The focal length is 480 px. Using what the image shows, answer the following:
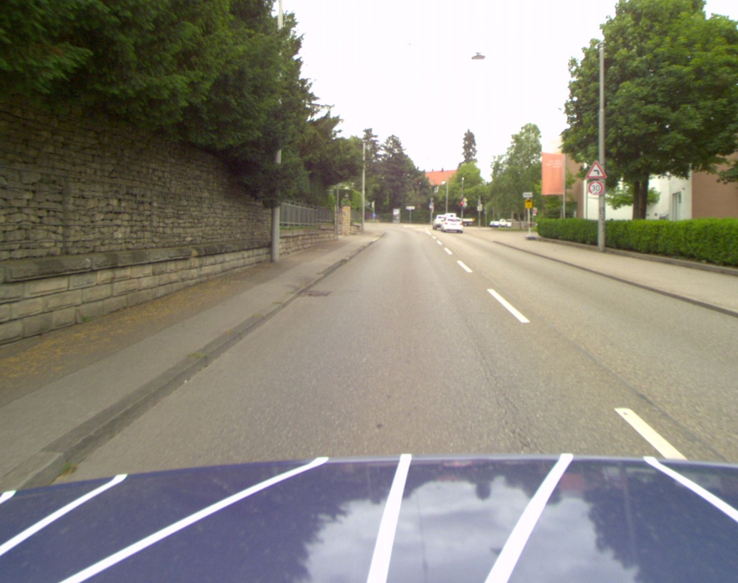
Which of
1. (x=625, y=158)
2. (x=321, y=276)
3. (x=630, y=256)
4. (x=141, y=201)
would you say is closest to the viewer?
(x=141, y=201)

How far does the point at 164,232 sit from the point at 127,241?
1.14m

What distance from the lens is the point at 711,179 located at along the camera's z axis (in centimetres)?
2746

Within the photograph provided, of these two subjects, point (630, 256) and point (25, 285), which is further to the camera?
point (630, 256)

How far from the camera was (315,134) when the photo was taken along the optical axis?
17.7m

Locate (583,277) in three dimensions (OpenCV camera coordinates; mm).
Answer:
(6077, -406, 12981)

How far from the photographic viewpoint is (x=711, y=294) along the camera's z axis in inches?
385

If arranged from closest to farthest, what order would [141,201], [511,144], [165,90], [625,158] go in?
[165,90] < [141,201] < [625,158] < [511,144]

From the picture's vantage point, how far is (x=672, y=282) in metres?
11.6

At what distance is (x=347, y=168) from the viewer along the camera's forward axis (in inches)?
869

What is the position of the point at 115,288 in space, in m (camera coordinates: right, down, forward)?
(-3.52, -0.09, 7.10)

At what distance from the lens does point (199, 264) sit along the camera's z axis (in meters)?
9.71

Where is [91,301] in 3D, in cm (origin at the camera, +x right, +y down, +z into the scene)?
(-359, 8, 665)

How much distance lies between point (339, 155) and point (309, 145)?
1.65m

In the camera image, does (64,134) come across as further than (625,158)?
No

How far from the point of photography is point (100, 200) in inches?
270

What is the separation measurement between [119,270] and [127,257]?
2.04ft

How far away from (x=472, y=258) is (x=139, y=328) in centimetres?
1261

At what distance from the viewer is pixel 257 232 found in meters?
13.7

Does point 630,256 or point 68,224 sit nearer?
point 68,224

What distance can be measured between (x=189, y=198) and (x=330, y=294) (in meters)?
3.46

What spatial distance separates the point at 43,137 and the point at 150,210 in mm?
2152

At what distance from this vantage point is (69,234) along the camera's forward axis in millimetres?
6297
